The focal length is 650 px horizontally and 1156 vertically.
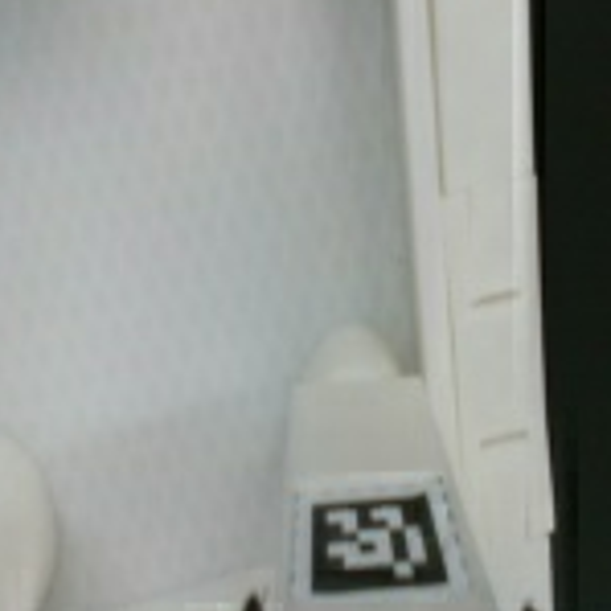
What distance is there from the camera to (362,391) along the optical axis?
0.427 ft

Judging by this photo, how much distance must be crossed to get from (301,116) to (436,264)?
4.5cm

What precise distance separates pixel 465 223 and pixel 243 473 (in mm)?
77

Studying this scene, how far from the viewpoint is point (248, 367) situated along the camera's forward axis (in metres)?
0.18

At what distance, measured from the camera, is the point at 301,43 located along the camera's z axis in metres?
0.17

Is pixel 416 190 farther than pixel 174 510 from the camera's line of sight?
No

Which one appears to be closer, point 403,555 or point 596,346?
point 403,555

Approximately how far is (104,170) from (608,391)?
145 mm

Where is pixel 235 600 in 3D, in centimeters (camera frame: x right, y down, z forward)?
(-2.0, 4.7, 18.4)

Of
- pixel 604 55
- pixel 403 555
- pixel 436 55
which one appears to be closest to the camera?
pixel 403 555

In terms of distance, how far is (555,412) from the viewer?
0.601 feet

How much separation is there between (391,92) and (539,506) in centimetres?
7.1

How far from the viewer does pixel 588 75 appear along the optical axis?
0.562ft

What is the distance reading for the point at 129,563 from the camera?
19.3 cm

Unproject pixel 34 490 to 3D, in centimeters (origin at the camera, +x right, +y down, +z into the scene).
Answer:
(-7.4, 2.9, 18.5)

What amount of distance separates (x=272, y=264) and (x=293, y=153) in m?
0.02

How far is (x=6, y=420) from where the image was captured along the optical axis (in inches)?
7.43

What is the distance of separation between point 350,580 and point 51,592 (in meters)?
0.13

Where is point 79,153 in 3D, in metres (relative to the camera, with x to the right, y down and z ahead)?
(-0.059, -0.023, 0.178)

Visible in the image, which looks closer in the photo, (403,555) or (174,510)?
(403,555)

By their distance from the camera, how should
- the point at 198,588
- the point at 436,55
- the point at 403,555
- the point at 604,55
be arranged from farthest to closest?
the point at 198,588, the point at 604,55, the point at 436,55, the point at 403,555

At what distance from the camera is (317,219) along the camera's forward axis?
6.99 inches

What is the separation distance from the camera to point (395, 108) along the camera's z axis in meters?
0.17
